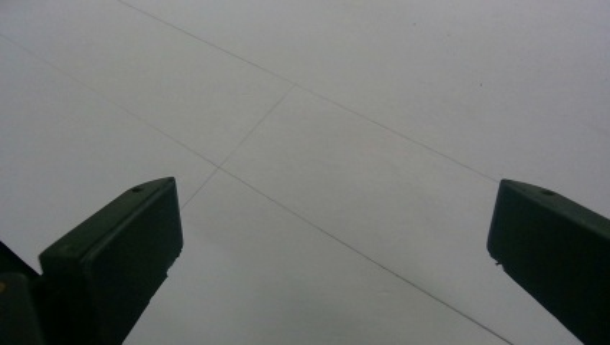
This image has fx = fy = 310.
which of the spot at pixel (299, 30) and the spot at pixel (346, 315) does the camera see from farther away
the spot at pixel (299, 30)

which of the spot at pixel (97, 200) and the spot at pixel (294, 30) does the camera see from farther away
the spot at pixel (294, 30)

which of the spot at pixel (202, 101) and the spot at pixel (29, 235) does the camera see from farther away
the spot at pixel (202, 101)

